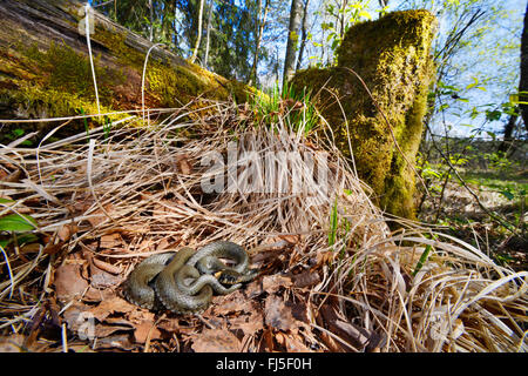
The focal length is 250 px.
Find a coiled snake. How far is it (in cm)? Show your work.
Pixel: (188, 277)
Edges: (123, 293), (248, 263)
Size in pixels = √((248 - 123)² + (293 - 263)²) = 129 px
True size ≈ 23.2 cm
Depth = focal length · true size / size in pixels = 250 · 23.2 / 129 = 45.0 cm
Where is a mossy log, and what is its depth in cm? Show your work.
Pixel: (390, 100)
Edges: (380, 18), (380, 206)
Size in pixels = 206 - 18 = 188 px
True size ≈ 53.0 cm
Depth = focal length · true size / size in pixels = 250 · 53.0 / 188 = 70.5 cm
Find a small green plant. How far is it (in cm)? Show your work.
Pixel: (285, 108)
Edges: (248, 101), (317, 116)
Size in pixels = √((317 - 248)² + (116 - 101)²) = 71 px
True size ≈ 19.1 cm
Depth = focal length · true size / size in pixels = 250 · 19.1 / 71 = 67.3 cm
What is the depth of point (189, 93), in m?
0.727
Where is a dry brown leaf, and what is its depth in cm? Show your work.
Pixel: (216, 342)
Edges: (193, 341), (241, 343)
Size in pixels = √((241 - 193)² + (343 - 341)²) = 48 px
True size ≈ 6.6 cm
Depth = focal length · true size / size in pixels = 250 · 6.6 / 48 = 34.4 cm
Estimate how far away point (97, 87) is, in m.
0.602
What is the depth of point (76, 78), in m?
0.580
